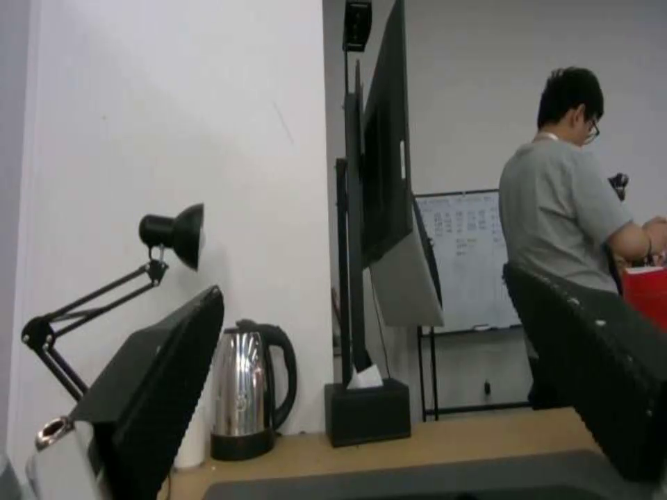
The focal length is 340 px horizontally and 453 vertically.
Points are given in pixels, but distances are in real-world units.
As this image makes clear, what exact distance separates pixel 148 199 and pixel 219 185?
0.196 metres

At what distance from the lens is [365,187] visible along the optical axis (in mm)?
1226

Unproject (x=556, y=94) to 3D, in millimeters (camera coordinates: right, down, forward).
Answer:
(883, -484, 1322)

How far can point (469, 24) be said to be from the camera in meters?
3.211

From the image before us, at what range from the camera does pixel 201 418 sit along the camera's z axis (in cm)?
72.2

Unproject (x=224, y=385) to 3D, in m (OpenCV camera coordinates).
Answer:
(-0.252, 0.221, 0.767)

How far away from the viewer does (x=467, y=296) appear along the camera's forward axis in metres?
2.766

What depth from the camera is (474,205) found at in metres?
2.792

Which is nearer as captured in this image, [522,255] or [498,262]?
[522,255]

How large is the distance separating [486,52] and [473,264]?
63.41 inches

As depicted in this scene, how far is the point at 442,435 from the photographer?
0.840 m

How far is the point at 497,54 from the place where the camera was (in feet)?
10.492

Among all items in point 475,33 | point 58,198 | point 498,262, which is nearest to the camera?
point 58,198

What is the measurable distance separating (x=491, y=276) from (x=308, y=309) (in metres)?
2.295

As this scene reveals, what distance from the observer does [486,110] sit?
3170mm

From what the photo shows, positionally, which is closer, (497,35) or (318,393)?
(318,393)

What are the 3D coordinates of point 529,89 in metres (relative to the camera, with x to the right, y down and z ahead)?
(1.869, -1.197, 3.180)

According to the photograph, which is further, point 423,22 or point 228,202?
point 423,22

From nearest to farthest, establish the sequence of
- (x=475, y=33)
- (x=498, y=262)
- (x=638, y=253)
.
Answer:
(x=638, y=253) < (x=498, y=262) < (x=475, y=33)

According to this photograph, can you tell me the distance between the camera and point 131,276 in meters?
0.701

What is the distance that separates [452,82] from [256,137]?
2.788 meters

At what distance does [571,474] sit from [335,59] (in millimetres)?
3344

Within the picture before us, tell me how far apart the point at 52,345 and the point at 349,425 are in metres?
0.640
